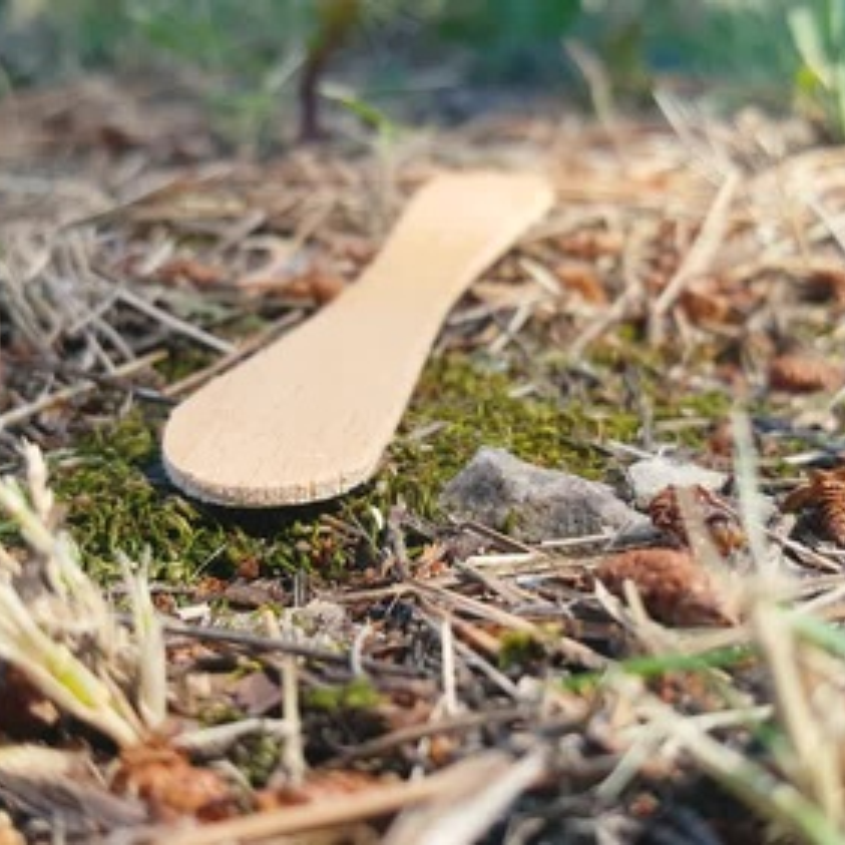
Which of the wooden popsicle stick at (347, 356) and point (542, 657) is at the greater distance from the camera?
wooden popsicle stick at (347, 356)

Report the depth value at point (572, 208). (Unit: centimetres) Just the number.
33.3

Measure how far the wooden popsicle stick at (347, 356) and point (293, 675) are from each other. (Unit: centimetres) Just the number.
6.9

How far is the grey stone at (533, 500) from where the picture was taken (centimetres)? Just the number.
23.0

